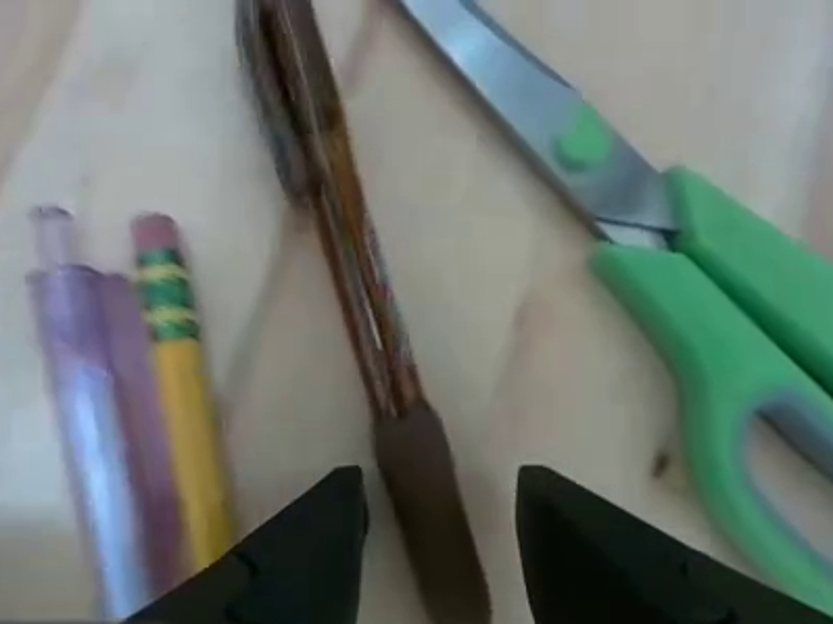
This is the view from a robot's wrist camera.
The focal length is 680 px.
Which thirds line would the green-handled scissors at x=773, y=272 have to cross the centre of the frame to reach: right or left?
Left

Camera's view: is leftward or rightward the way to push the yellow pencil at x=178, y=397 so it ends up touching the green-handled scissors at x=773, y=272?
Rightward

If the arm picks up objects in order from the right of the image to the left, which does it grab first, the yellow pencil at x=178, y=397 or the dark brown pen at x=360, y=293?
The dark brown pen

